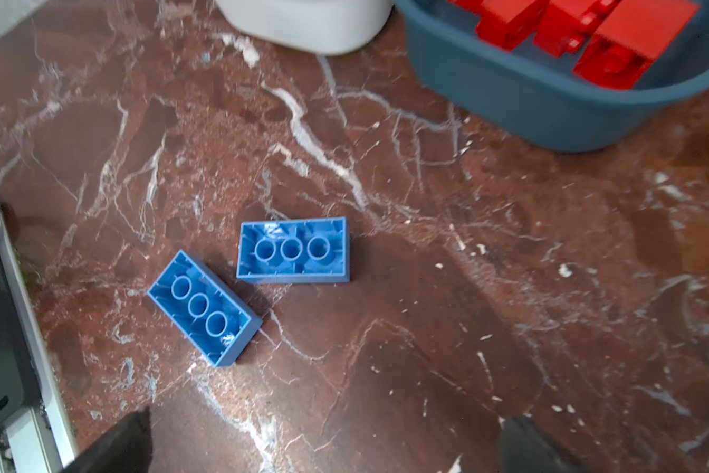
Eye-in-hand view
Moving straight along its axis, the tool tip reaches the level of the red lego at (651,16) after 5.9 inches.
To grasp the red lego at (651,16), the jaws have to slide right.
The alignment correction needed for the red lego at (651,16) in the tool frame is 7.0 inches to the right and 3.8 inches up.
